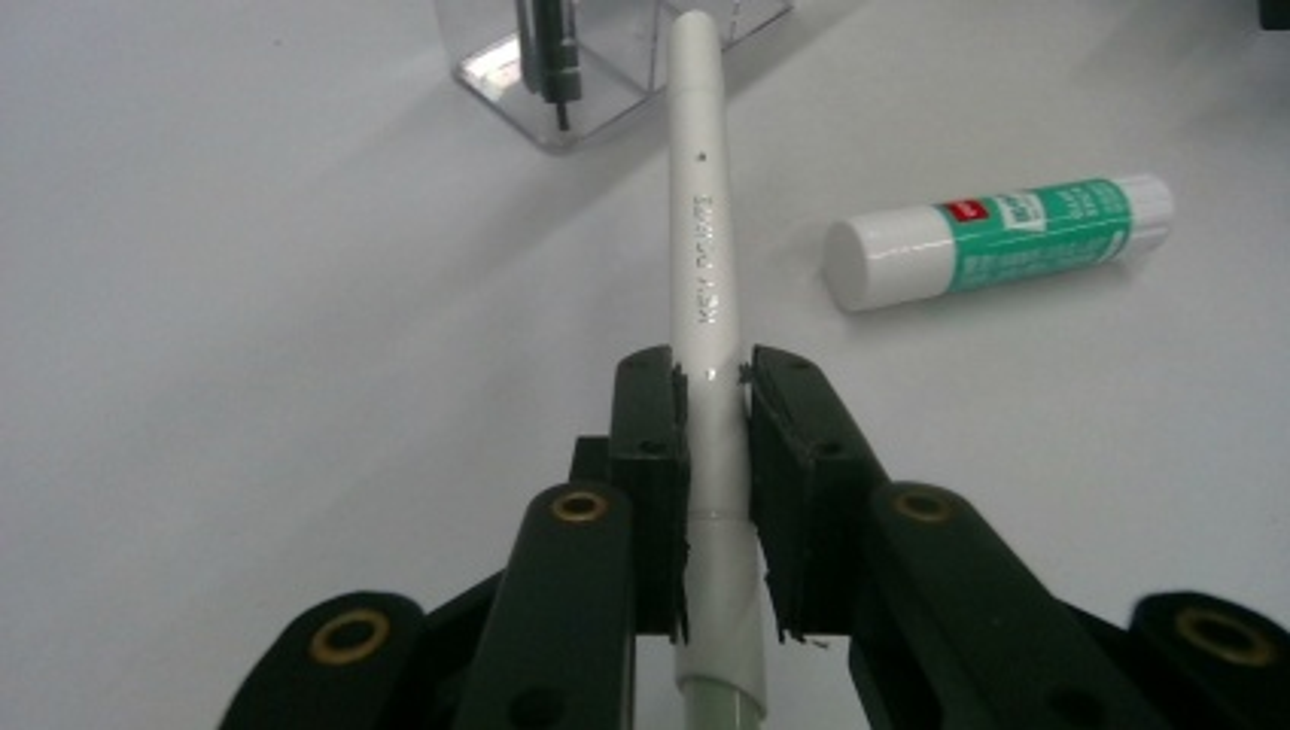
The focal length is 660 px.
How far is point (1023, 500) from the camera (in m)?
0.163
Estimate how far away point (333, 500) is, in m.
0.154
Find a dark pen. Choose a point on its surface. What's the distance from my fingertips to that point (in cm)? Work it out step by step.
Where the fingertips would meet: at (701, 409), depth ≈ 11.4 cm
Dark pen: at (546, 53), depth ≈ 18.9 cm
Ahead = object depth − fingertip depth = 18.9 − 11.4 = 7.5 cm
Right of the fingertips ≈ -3.8 cm
Down from the fingertips ≈ -9.7 cm
Distance = √(ahead² + right² + down²) = √(7.5² + (-3.8)² + (-9.7)²) = 12.8 cm
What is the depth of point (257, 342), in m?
0.173
